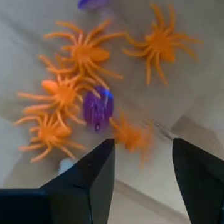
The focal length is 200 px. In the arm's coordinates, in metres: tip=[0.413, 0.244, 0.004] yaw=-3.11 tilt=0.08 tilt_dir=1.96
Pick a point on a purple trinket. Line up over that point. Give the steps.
Purple trinket: at (96, 108)
Spot straight below the gripper: (145, 140)
Error right in the image ≈ -0.025 m
Error up in the image ≈ 0.021 m
Image right, in the arm's axes = (cos(yaw), sin(yaw)) = (cos(-3.11), sin(-3.11)) = (-1.000, -0.032)
Image up, in the arm's axes = (-sin(yaw), cos(yaw)) = (0.032, -1.000)
Move = error right × image right + error up × image up = -0.025 × (-1.000, -0.032) + 0.021 × (0.032, -1.000) = (0.026, -0.020) m
New position = tip + move = (0.413, 0.244) + (0.026, -0.020) = (0.439, 0.224) m
Distance to move = √(0.026² + (-0.020)²) = 0.033 m
Lined up to begin with (within 0.02 m)? 0.033 ≥ 0.02, so no
